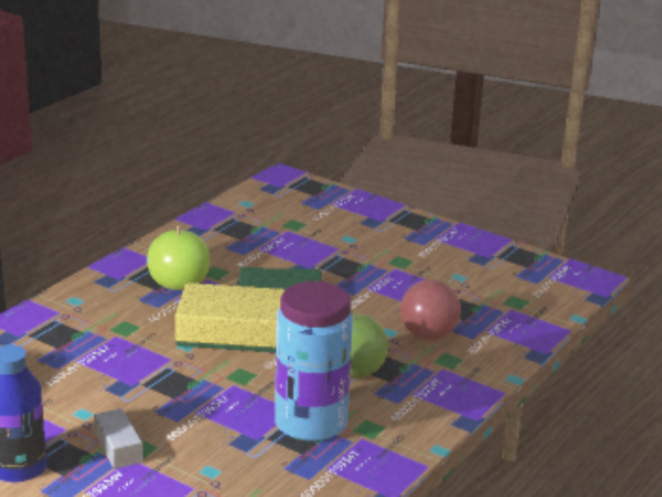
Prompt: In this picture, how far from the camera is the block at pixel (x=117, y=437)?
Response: ~4.4 feet.

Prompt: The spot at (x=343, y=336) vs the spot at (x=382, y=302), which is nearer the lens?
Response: The spot at (x=343, y=336).

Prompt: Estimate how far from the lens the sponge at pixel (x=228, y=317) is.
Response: ~5.0 feet.

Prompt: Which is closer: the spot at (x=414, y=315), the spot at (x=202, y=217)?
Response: The spot at (x=414, y=315).

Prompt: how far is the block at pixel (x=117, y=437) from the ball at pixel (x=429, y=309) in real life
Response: ~1.2 feet.

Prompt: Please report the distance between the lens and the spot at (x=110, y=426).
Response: ~4.4 feet.

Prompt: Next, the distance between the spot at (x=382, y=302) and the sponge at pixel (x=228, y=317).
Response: ~0.7 feet.

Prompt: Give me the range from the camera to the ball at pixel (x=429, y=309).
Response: ~5.0 feet.

